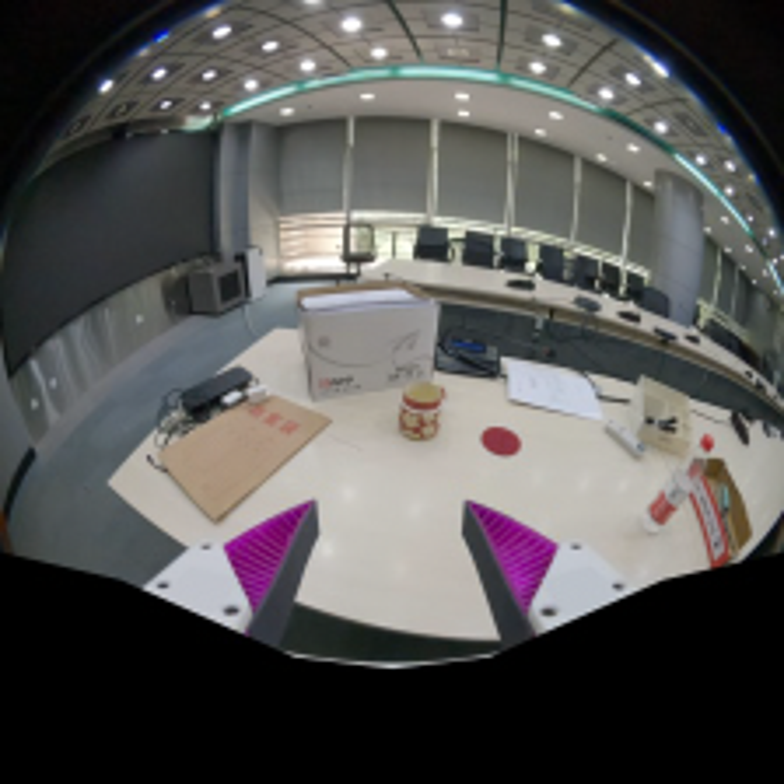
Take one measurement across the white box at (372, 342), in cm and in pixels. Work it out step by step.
Real size ≈ 31.2 cm
Opposite edges: (302, 347), (435, 338)
Size in pixels = √((435 - 302)² + (347 - 338)²) = 133 px
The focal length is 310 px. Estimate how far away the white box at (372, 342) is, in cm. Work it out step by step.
Depth = focal length × real size / size in pixels = 310 × 31.2 / 133 = 72.7 cm
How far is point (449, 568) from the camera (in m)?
0.381
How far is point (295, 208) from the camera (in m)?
4.280
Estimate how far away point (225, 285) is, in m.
3.313
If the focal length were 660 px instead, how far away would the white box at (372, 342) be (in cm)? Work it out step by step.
Depth = focal length × real size / size in pixels = 660 × 31.2 / 133 = 154.8 cm
